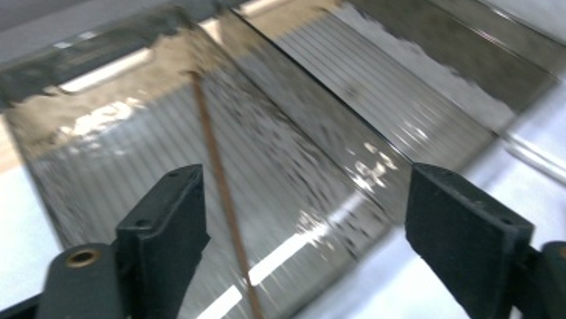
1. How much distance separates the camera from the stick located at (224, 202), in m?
Its depth is about 0.271 m.
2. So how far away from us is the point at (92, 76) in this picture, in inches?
It's roughly 11.5 in from the lens.
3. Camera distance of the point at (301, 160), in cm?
It's roughly 24.4 cm from the lens.
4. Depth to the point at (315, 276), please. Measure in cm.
About 24.2 cm from the camera.
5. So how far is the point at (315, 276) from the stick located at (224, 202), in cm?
That's roughly 9.1 cm.
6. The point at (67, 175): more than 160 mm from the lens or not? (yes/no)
yes
